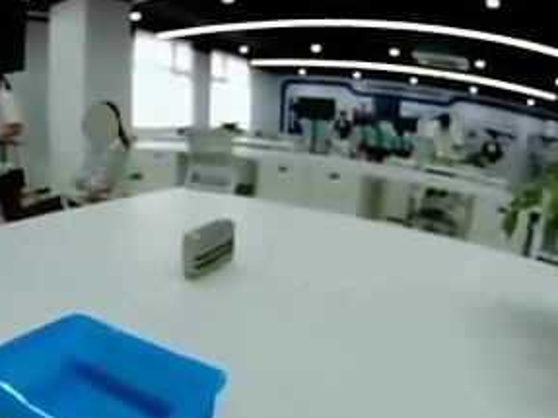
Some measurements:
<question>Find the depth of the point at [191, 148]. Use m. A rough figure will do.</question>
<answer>3.14 meters</answer>
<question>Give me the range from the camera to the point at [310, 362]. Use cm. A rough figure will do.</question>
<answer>40 centimeters</answer>
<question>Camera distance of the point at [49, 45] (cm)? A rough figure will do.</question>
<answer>368 centimeters</answer>
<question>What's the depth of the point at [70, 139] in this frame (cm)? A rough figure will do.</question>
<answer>369 centimeters</answer>
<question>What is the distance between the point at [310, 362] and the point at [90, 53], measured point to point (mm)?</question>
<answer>4006 millimeters</answer>
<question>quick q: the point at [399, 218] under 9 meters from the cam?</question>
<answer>yes</answer>
